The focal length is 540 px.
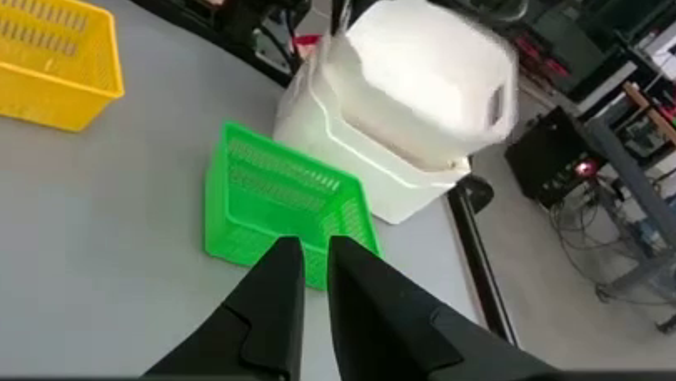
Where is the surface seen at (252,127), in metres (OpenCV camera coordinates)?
(-0.091, -0.066, 0.566)

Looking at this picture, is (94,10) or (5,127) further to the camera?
(94,10)

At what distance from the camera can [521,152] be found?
12.380 feet

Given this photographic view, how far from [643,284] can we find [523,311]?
3.816 feet

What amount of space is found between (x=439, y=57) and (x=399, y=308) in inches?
22.70

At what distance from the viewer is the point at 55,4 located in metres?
0.410

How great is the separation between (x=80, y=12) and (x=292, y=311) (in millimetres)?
435

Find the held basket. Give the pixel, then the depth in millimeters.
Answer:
[429,77], 619 millimeters

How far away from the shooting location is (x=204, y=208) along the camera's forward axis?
1.441 feet

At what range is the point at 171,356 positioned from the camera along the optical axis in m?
0.061

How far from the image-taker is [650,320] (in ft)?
11.045

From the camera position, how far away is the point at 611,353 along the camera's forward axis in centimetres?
274.4

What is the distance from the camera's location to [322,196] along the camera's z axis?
0.511 m

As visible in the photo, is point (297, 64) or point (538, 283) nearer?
point (297, 64)

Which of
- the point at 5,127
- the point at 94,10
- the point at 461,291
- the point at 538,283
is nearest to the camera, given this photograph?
the point at 5,127

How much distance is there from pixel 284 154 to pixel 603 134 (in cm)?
350.2

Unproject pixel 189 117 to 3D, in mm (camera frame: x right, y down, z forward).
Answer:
(-143, -70, 509)

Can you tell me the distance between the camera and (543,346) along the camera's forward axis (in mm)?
2390
